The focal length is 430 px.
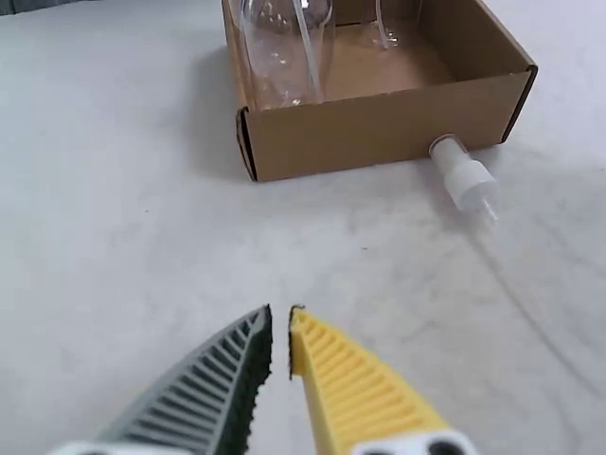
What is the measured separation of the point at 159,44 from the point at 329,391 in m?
0.331

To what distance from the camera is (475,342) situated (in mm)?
191

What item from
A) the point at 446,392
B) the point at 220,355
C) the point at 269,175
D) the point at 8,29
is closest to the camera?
the point at 220,355

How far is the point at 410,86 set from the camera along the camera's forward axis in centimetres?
30.6

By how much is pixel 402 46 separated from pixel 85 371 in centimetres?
30.6

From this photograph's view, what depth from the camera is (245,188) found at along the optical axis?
252mm

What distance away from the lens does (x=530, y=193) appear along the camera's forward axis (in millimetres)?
234

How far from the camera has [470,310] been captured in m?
0.200

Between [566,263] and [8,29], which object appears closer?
[566,263]

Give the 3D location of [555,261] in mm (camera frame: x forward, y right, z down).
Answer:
(211, 123, 16)

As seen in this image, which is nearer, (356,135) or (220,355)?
(220,355)

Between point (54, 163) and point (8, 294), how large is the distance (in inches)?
3.66

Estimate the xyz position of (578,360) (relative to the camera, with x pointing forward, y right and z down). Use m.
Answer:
(0.183, 0.117, 0.057)

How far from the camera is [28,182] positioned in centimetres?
26.6

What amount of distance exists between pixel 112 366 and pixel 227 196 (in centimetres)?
10.6

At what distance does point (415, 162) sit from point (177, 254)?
0.478ft

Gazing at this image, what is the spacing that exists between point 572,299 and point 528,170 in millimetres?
79

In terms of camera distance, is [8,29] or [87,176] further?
[8,29]

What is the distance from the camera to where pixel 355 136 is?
238 mm

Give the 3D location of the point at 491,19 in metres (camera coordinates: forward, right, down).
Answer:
(0.260, 0.114, -0.126)

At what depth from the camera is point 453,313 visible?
199 millimetres

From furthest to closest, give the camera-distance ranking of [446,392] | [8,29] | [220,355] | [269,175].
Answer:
[8,29], [269,175], [446,392], [220,355]

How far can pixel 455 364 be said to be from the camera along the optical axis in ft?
0.610
